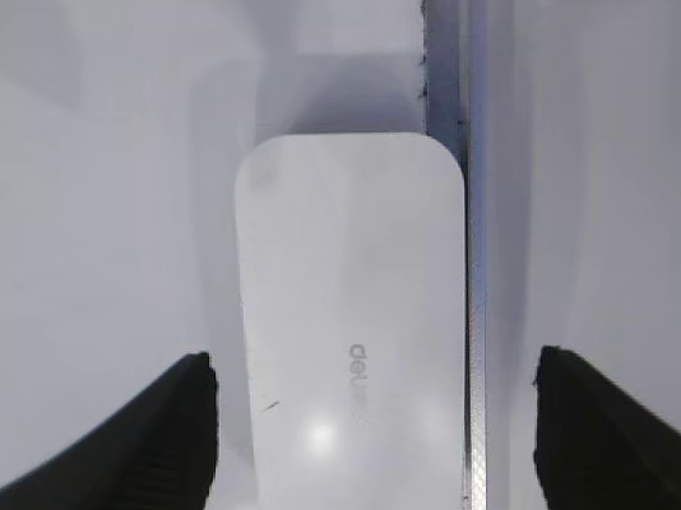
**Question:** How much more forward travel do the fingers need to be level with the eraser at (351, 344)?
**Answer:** about 5.0 centimeters

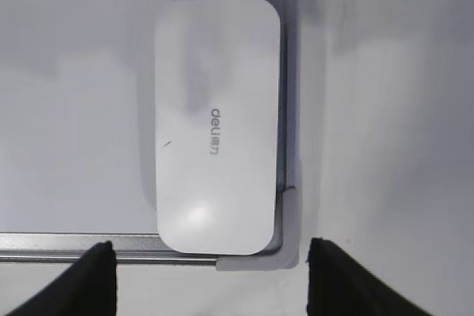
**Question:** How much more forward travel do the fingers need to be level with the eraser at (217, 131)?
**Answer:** about 9.2 centimeters

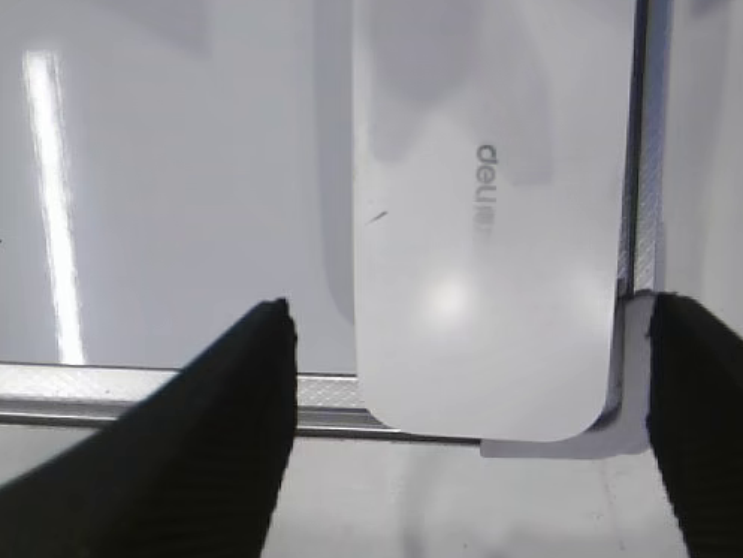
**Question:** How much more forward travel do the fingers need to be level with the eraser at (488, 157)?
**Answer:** about 5.0 centimeters

